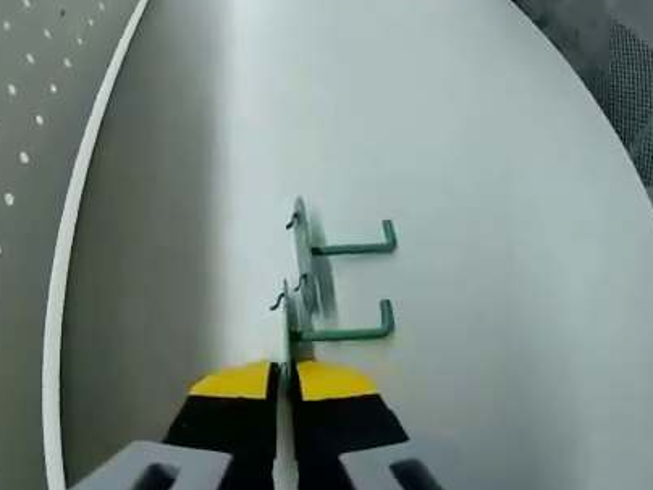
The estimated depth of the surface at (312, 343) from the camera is 13.1 centimetres.
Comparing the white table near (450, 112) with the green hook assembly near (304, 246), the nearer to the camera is the green hook assembly.
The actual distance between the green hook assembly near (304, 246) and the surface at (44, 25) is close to 19.6 centimetres.
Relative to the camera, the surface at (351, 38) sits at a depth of 19.9 centimetres.
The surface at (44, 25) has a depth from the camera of 11.4 centimetres.
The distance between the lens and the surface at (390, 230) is 14.6 centimetres.
